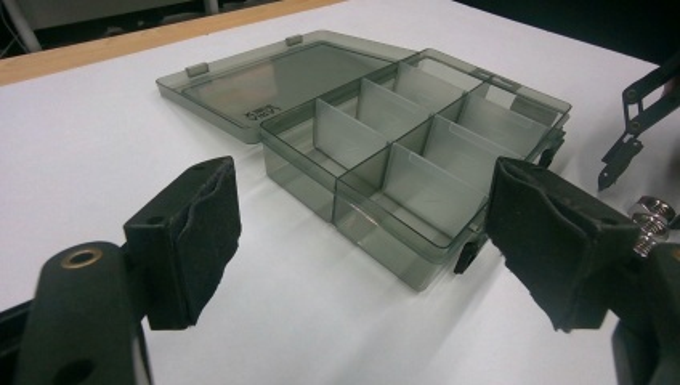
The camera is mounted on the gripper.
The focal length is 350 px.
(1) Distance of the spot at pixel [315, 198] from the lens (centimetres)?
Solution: 21.0
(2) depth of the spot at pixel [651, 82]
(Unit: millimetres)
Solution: 233
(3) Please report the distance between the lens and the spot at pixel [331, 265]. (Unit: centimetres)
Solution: 19.2
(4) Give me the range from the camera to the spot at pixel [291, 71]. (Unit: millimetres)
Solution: 346
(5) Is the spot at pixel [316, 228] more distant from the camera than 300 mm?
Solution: nope
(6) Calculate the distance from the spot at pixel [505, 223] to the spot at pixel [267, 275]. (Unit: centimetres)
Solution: 12.9
